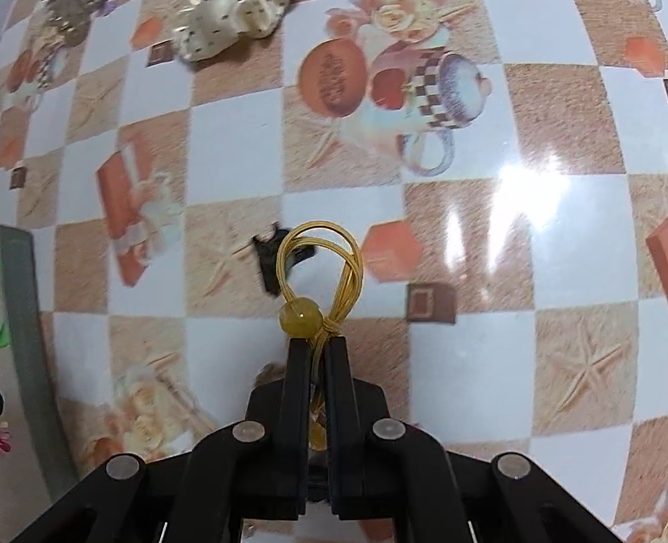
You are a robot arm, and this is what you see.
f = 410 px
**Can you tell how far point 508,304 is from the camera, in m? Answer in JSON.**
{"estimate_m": 0.188}

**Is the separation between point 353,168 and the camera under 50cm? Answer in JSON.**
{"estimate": true}

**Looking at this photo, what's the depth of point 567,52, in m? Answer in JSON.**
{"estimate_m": 0.182}

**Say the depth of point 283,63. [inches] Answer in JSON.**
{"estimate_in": 8.8}

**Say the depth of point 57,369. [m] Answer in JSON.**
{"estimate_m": 0.253}

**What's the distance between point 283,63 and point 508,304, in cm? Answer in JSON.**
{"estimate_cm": 18.7}

